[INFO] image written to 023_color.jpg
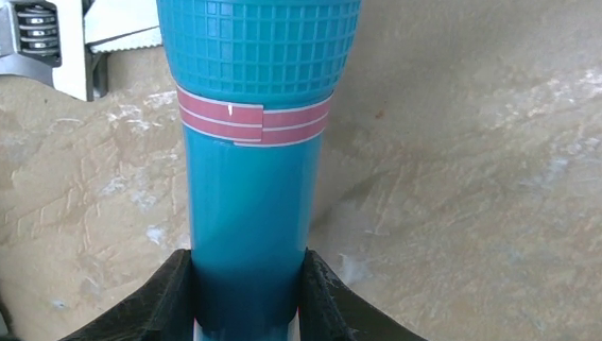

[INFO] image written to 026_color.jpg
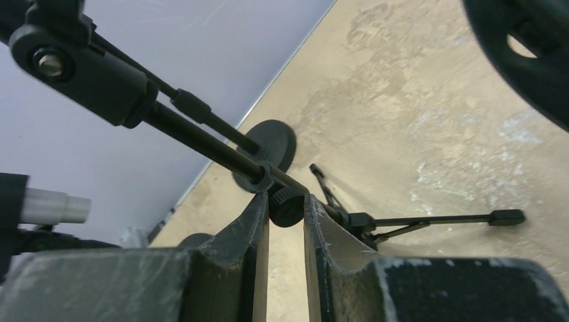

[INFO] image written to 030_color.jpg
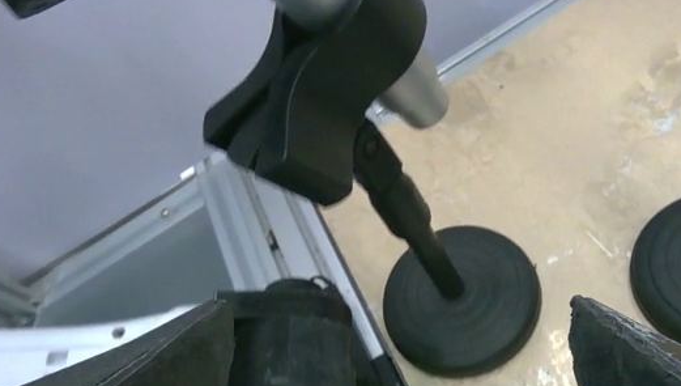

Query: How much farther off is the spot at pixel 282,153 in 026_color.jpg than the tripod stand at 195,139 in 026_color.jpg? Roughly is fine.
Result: About 25 cm
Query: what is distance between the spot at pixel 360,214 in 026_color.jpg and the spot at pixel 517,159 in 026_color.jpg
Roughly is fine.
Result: About 13 cm
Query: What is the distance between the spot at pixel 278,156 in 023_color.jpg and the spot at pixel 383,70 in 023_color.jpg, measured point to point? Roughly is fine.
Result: About 7 cm
